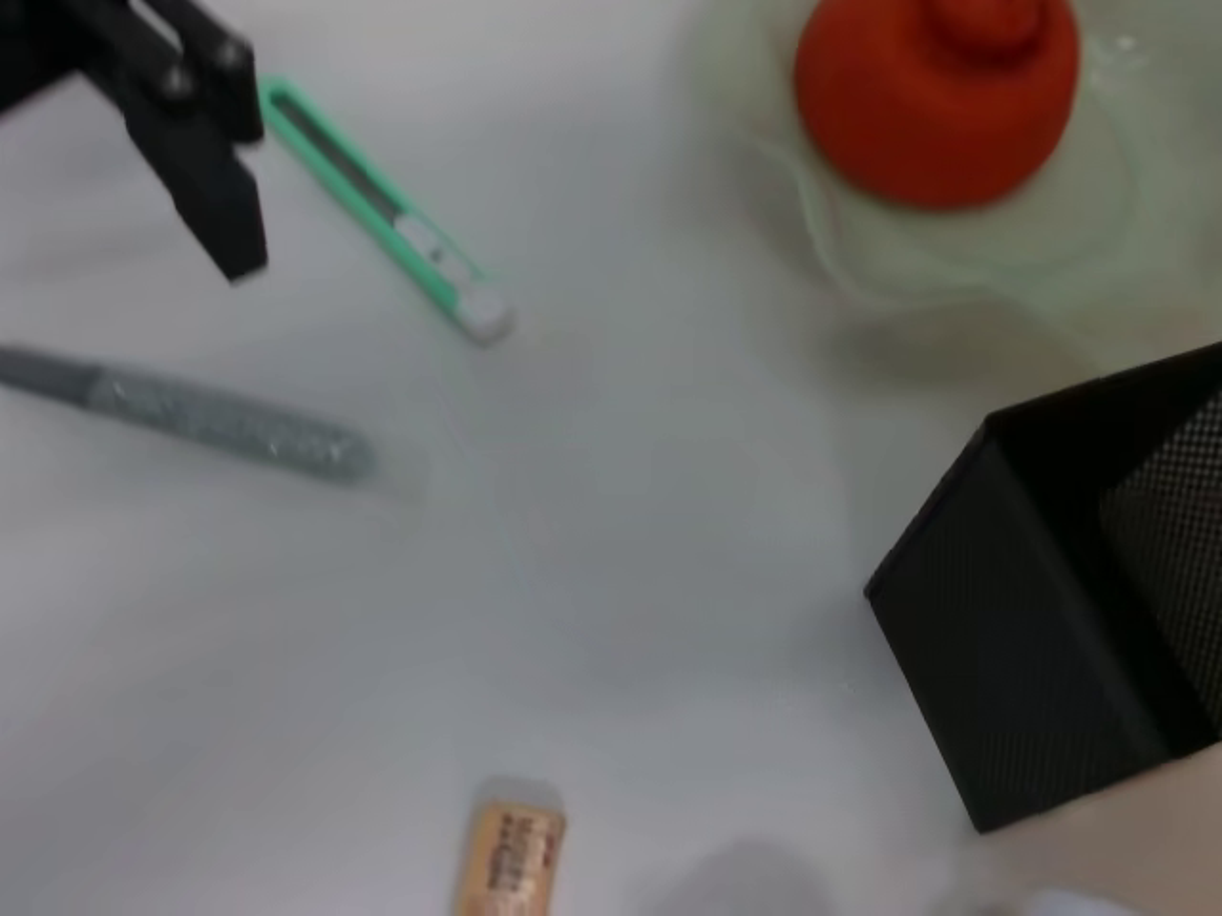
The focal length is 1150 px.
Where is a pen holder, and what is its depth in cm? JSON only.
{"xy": [1089, 628], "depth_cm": 21.4}
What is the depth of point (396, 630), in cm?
31.2
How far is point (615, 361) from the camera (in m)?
0.35
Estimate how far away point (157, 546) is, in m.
0.32
